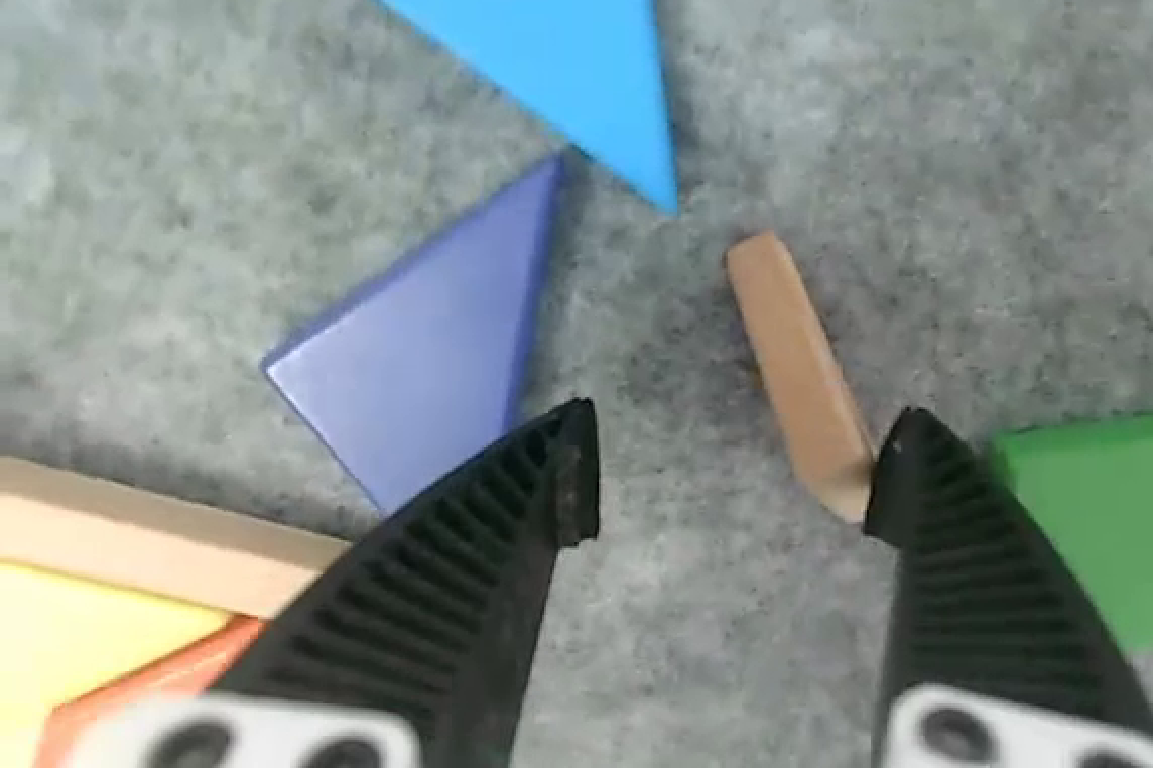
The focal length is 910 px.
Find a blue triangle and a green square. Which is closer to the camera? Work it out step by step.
Blue triangle: pixel (555, 33), depth: about 11.3 cm
Green square: pixel (1123, 519), depth: about 13.5 cm
Comparison: 11.3 < 13.5
Closer to the camera: blue triangle
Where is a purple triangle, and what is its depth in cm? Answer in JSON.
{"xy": [426, 349], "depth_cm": 12.0}
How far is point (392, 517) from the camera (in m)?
0.098
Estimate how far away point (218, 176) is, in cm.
12.2
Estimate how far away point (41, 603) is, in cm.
12.6
